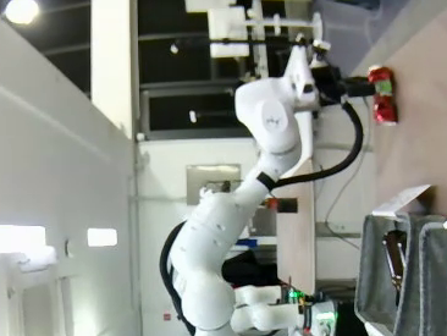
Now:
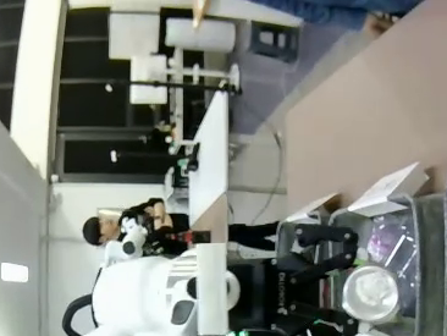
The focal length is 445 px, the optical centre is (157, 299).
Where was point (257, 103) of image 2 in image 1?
[342, 54]
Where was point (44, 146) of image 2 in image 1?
[128, 105]
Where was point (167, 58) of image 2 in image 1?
[246, 9]
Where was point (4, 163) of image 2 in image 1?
[83, 128]
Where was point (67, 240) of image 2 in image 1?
[157, 199]
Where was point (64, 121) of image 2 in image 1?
[146, 78]
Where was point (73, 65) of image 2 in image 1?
[150, 21]
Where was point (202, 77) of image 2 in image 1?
[284, 27]
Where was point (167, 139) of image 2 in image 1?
hidden
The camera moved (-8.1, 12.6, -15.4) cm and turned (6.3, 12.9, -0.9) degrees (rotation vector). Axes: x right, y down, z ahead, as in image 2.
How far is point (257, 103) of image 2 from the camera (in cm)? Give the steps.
Same point in image 1: (342, 54)
Lens distortion: too large to triangulate
Estimated depth: about 396.8 cm
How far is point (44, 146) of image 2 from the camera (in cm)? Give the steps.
Same point in image 1: (128, 105)
Lens distortion: too large to triangulate
Estimated depth: about 589.1 cm
